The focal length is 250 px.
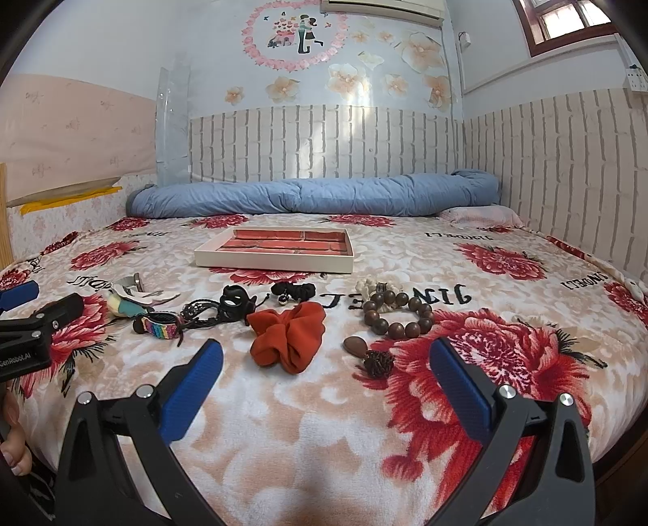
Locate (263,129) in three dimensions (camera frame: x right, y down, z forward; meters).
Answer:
(-0.377, -0.836, 1.344)

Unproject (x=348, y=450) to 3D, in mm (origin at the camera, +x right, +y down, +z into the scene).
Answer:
(16, 127, 136)

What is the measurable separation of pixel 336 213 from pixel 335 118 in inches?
27.77

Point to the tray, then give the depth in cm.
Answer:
(276, 259), 47.2 cm

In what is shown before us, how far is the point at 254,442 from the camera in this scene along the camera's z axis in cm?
13.8

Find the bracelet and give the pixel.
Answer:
[399,314]

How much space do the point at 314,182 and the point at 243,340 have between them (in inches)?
40.67

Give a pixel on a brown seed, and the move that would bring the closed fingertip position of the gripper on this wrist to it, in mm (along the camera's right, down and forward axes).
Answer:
(355, 346), offset (30, 47, 117)

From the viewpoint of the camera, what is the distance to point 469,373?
7.5 centimetres

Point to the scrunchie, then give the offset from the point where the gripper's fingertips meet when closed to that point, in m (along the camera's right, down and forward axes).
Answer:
[290, 334], offset (-0.030, 0.021, 0.072)

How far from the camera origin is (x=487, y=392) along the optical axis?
63 mm

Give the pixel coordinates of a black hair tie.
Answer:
(294,290)

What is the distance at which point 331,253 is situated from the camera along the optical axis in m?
0.583

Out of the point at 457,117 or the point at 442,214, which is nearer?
the point at 442,214

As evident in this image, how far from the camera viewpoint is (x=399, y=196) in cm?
105.6

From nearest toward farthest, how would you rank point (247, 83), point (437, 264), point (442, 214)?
point (437, 264)
point (442, 214)
point (247, 83)

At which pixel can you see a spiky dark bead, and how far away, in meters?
[379, 361], 0.208 meters

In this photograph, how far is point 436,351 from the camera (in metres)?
0.101

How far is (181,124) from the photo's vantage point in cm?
128.4

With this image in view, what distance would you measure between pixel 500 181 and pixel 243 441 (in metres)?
1.444

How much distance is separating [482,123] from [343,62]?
929mm

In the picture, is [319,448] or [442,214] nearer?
[319,448]

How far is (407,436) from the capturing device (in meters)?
0.143
